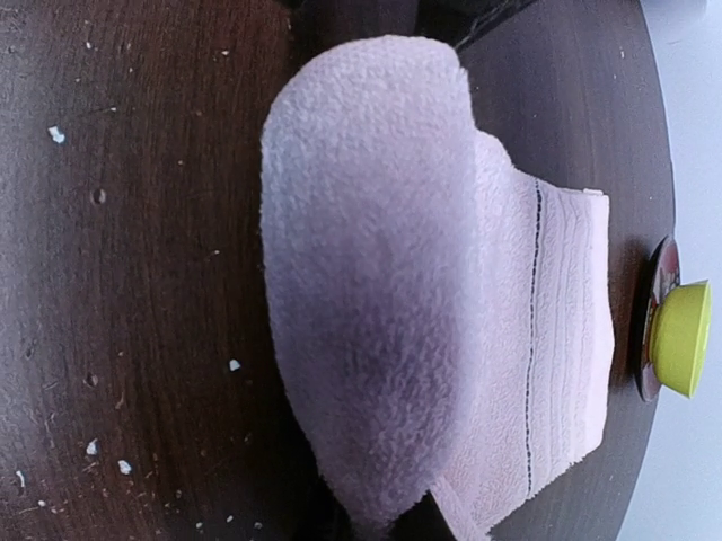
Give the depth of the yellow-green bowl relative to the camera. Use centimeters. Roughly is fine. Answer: Around 25 centimeters.
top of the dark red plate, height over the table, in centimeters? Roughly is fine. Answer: Around 2 centimeters.
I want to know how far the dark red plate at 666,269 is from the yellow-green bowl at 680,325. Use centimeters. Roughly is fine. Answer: Around 6 centimeters.
